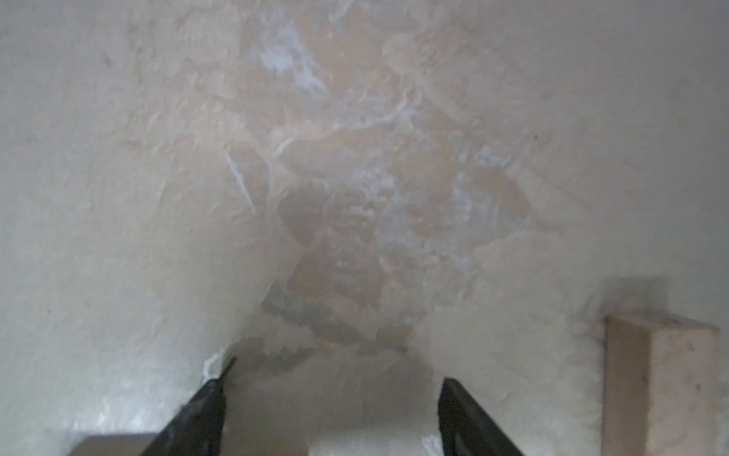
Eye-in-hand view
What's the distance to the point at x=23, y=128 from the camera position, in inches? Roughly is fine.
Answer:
approx. 3 in
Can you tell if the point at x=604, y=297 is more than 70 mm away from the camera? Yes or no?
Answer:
yes
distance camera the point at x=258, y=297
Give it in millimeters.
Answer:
approx. 95 mm
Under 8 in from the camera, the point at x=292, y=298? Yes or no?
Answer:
yes
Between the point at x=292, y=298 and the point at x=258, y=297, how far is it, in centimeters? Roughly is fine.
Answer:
approx. 1 cm
